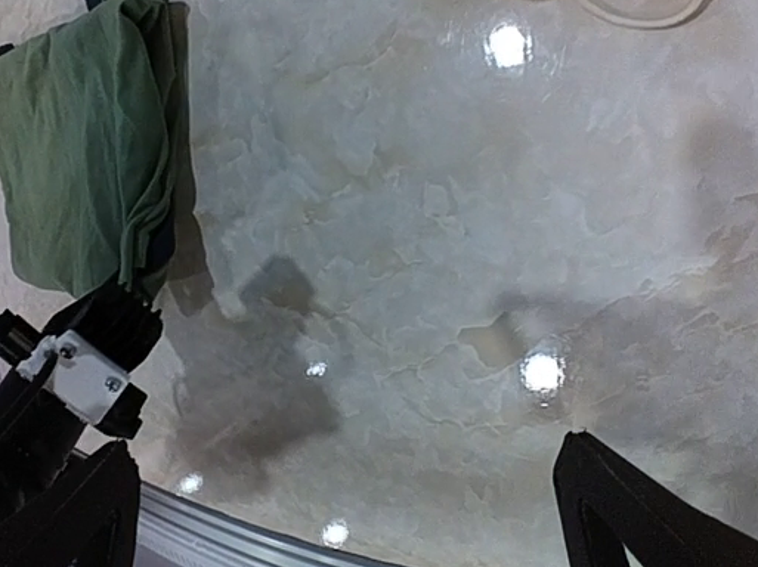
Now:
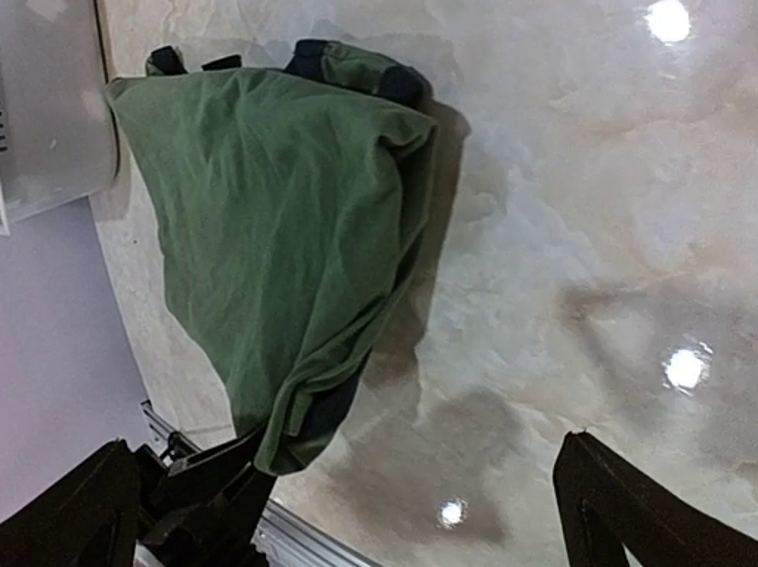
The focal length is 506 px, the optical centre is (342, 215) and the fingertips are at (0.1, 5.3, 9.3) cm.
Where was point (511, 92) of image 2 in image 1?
[251, 62]
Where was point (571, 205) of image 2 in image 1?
[292, 137]
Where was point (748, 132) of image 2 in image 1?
[404, 64]
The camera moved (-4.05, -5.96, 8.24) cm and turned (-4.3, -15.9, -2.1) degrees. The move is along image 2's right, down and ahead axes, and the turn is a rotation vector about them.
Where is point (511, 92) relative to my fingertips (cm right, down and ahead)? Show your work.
In image 1: (251, 62)
Lens distortion: too large to triangulate
Estimated depth ~ 19.4 cm
Right of the camera ~ 6.9 cm
Down from the camera ~ -5.0 cm
From the fingertips = (right, down, depth) - fingertips = (6.9, -5.0, 19.4) - (0.1, 5.3, 9.3) = (6.8, -10.3, 10.1) cm
Between the fingers? no
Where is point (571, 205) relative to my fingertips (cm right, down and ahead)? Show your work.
In image 1: (292, 137)
Lens distortion: too large to triangulate
Estimated depth ~ 18.7 cm
Right of the camera ~ 9.1 cm
Down from the camera ~ -0.4 cm
From the fingertips = (right, down, depth) - fingertips = (9.1, -0.4, 18.7) - (0.1, 5.3, 9.3) = (9.0, -5.7, 9.4) cm
Between the fingers? no
